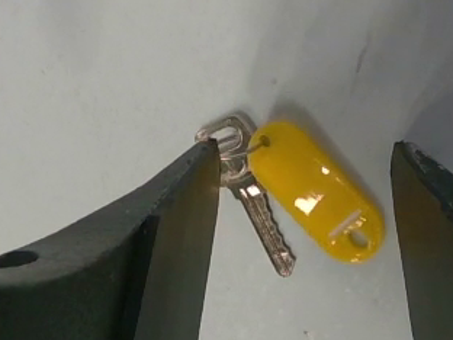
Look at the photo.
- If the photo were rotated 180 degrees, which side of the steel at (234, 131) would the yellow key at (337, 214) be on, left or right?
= left
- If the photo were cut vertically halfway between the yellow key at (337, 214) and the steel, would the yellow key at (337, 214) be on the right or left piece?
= right
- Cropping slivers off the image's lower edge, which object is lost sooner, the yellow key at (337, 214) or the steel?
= the yellow key
